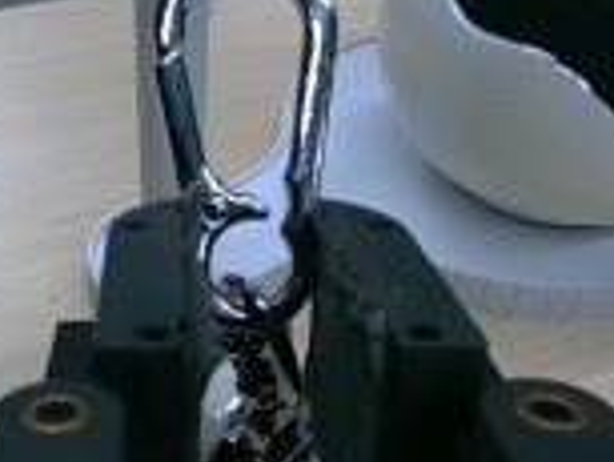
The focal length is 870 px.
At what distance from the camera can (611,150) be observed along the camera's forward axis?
0.27 metres

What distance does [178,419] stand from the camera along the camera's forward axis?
76 mm

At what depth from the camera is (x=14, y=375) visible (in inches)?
10.44

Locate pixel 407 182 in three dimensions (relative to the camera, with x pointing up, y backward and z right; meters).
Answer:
(0.018, -0.332, 0.036)

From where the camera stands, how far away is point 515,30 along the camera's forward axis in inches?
11.18

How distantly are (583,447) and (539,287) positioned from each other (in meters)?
0.24

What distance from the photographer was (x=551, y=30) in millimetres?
285

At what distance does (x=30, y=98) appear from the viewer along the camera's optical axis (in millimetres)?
373

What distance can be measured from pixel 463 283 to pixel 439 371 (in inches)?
9.05

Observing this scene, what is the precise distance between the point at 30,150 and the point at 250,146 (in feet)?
0.30

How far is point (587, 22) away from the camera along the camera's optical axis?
285mm

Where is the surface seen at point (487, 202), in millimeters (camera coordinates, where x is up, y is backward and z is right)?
(10, -315, 61)

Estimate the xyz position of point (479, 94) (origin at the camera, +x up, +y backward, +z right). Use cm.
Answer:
(4.1, -26.8, 5.0)

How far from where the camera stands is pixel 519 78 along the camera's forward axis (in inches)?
10.21

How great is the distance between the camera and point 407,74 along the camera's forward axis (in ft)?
0.94
